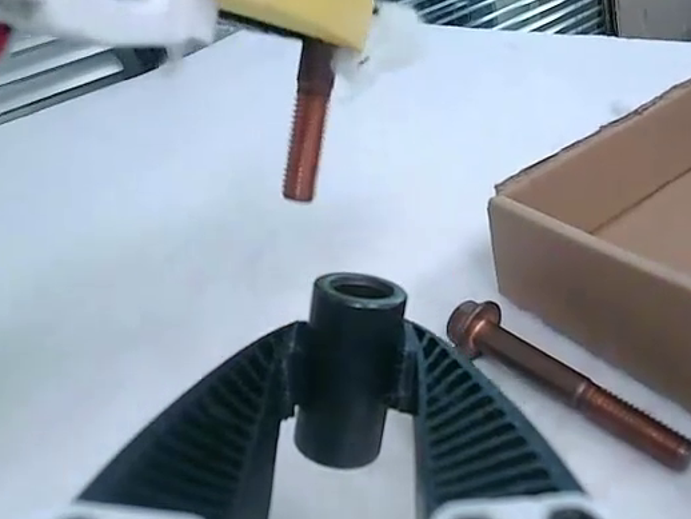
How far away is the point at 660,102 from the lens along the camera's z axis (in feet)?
0.774

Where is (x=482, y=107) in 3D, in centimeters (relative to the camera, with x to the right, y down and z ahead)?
(8.3, -9.3, 36.3)

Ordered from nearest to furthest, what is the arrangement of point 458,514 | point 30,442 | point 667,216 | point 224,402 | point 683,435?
point 458,514
point 224,402
point 683,435
point 30,442
point 667,216

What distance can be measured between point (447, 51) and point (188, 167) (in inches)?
9.09

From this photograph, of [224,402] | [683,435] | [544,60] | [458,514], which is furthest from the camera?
[544,60]

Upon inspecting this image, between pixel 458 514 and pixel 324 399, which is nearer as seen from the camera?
pixel 458 514

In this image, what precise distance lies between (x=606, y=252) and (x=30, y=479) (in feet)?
0.583

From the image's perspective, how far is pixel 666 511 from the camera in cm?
14.2

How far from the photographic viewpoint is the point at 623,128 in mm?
228

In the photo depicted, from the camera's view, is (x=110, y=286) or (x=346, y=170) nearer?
(x=110, y=286)

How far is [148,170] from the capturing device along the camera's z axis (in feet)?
1.197

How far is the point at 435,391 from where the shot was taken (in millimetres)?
104

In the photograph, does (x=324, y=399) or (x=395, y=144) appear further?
(x=395, y=144)

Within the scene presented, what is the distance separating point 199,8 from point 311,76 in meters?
0.049

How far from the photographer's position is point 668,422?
0.529 feet

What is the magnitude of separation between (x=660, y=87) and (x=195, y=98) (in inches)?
12.85

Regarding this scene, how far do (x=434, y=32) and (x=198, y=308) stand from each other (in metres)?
0.378

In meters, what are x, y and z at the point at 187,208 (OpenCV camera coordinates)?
(-0.082, -0.026, 0.313)

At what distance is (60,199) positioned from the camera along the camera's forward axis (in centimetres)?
35.1

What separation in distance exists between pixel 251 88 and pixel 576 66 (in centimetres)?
23.8

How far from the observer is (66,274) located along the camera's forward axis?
0.915 feet

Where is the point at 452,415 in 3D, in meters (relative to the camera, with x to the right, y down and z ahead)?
(0.018, 0.025, 0.098)

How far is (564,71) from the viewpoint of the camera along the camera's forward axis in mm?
392
